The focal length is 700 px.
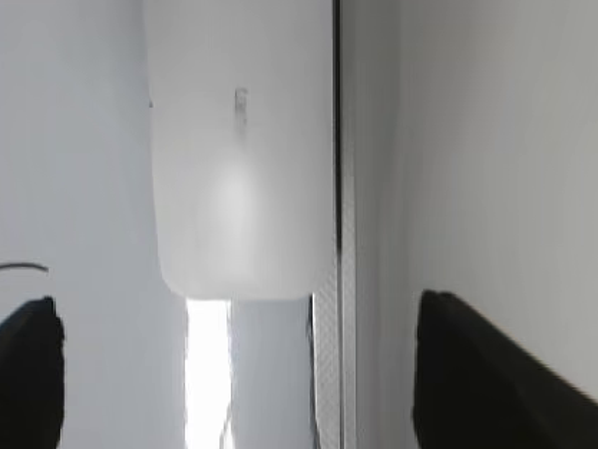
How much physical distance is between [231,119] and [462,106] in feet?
0.304

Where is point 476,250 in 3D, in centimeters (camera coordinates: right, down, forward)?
(7.1, 1.0, 28.9)

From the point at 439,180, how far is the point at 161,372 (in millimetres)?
136

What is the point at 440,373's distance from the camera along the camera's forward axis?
0.108m

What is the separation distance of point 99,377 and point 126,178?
0.084 m

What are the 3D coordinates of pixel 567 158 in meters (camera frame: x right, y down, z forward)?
(0.103, -0.026, 0.283)

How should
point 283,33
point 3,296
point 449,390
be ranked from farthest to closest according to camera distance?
point 3,296
point 283,33
point 449,390

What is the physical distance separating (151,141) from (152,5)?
4.7cm

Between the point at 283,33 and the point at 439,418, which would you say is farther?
the point at 283,33

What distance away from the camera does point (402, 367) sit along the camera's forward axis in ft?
0.981

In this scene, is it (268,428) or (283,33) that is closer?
(283,33)

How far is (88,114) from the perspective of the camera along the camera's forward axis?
263 millimetres

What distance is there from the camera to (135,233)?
0.900ft

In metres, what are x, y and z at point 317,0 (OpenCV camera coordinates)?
(0.006, -0.077, 0.239)

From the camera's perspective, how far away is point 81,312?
28.0 centimetres

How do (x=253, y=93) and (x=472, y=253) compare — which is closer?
(x=253, y=93)

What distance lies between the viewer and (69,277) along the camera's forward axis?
0.909 feet

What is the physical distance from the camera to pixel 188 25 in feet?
0.775

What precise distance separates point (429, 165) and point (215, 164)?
8.7cm

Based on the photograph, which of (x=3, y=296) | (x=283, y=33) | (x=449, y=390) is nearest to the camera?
(x=449, y=390)

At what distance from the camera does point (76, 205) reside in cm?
27.1

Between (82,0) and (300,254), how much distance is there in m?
0.124

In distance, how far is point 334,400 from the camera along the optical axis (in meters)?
0.291
